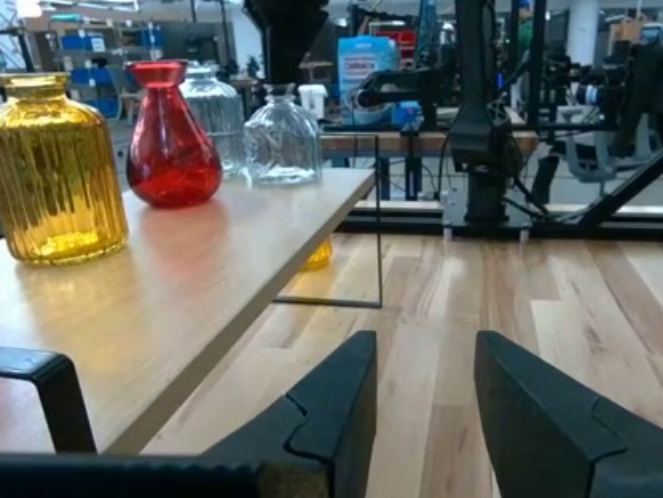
Distance of the surface at (322, 169) relative to the surface at (601, 318) (centimeters)? Digits only.
30.8

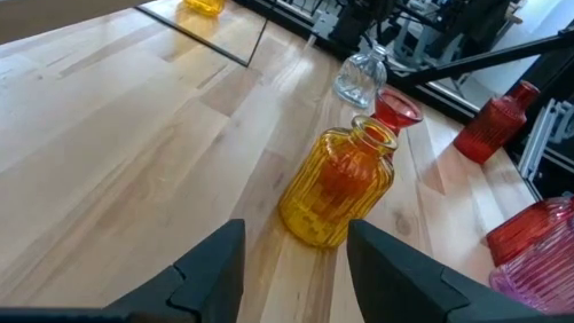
Distance of the surface at (42, 182) relative to the surface at (353, 211) (centimeters)? Digits only.
20.2

